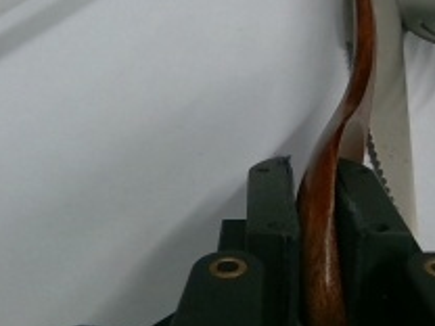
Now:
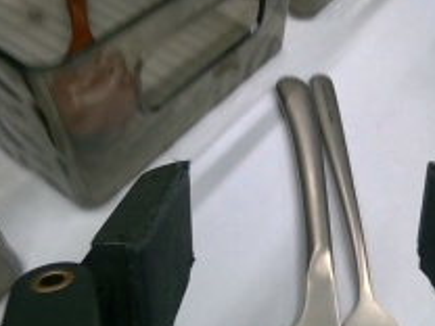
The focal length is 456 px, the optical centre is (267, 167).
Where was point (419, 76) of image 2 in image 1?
out of view
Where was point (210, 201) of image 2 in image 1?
out of view
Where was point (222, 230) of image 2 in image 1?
out of view
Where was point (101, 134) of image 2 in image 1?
out of view
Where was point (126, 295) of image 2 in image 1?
on the gripper
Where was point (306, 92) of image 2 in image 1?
out of view
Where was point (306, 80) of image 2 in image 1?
out of view
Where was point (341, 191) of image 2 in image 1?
out of view
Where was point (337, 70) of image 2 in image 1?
out of view
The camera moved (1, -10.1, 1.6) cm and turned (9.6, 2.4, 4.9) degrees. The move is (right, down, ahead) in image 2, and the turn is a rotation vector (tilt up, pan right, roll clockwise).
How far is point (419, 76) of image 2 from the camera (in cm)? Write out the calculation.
In image 1: out of view, so can't triangulate
Depth by eye ≈ 26.7 cm
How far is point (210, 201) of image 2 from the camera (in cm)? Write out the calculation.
In image 1: out of view, so can't triangulate
Depth by eye ≈ 20.0 cm
